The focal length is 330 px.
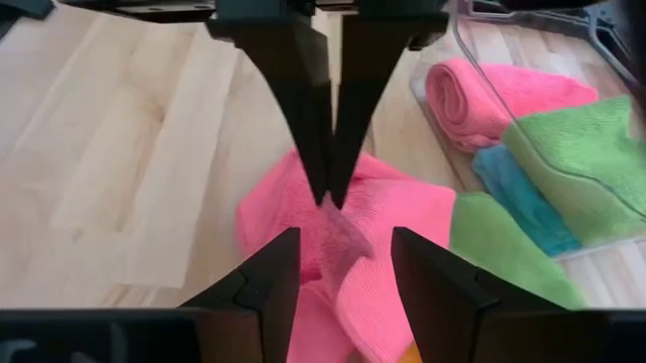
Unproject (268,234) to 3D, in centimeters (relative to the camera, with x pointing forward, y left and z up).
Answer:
(23.4, 3.6, -3.6)

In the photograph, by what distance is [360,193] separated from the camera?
168 millimetres

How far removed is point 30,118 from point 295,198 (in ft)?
0.698

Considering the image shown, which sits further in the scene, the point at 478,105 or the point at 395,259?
the point at 478,105

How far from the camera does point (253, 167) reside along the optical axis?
26.7cm

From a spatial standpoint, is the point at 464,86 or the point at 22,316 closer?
the point at 22,316

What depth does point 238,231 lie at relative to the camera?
236mm

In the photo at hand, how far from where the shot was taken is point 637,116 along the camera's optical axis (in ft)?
1.386

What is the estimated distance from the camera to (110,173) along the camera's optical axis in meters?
0.240

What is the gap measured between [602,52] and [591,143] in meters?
0.380

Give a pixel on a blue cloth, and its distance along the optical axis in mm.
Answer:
(515, 192), 262 mm

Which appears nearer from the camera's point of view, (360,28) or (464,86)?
(360,28)

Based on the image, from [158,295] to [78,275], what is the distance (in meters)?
0.051

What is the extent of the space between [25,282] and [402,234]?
225 millimetres

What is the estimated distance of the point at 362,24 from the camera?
0.098 meters

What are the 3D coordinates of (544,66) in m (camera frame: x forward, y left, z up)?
(0.444, -0.306, 0.160)

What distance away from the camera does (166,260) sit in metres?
0.217

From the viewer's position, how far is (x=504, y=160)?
271mm
